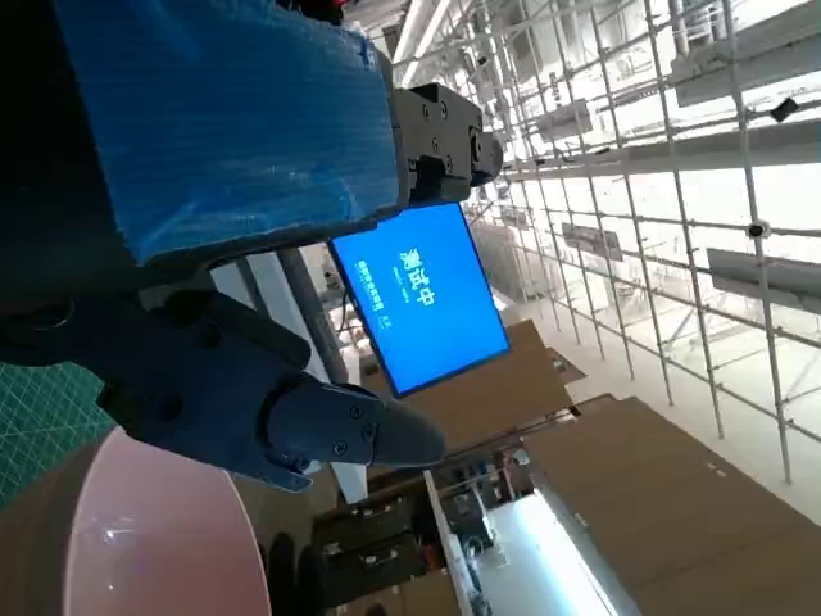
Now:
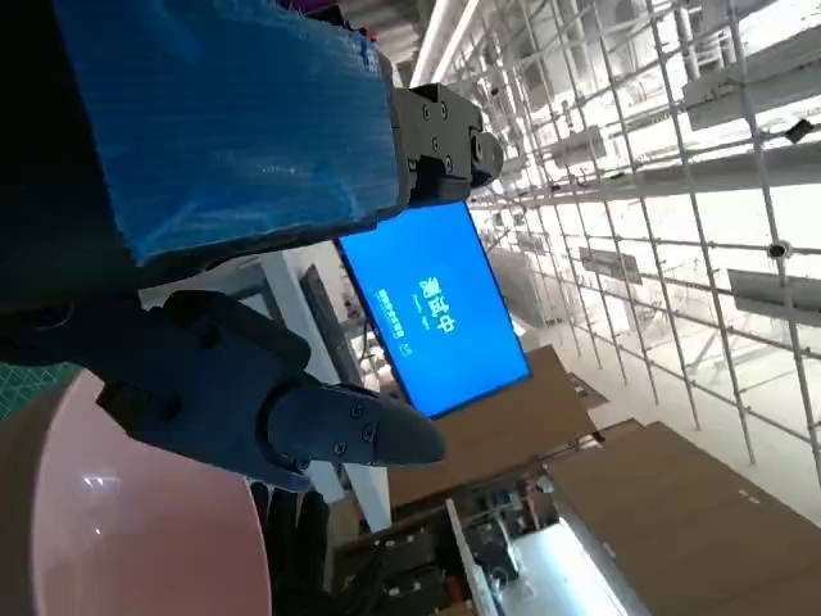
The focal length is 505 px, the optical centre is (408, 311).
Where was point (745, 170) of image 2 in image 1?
[729, 149]
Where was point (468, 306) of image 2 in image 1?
[450, 280]
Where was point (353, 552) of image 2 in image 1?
[331, 521]
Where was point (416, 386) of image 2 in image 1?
[395, 359]
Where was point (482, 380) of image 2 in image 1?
[462, 354]
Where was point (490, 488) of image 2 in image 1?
[467, 459]
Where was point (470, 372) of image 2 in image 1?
[449, 346]
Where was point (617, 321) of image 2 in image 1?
[597, 297]
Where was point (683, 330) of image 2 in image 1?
[660, 307]
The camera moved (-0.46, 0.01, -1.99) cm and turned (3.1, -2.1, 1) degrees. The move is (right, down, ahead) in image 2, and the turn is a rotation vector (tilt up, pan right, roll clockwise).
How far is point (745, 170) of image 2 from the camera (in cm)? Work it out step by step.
In image 1: (729, 149)
Lens distortion: small
Without the rotation = (729, 149) rotated by (-3.1, 2.1, -1) degrees = (747, 169)
Disparity in x = 747 - 745 = 2 px, too small to triangulate
Depth by eye ~ 265.6 cm
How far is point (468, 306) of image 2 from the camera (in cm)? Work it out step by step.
In image 1: (450, 280)
Lens distortion: small
Without the rotation = (450, 280) rotated by (-3.1, 2.1, -1) degrees = (468, 306)
Disparity in x = 468 - 468 = 0 px, too small to triangulate
Depth by eye ~ 129.3 cm
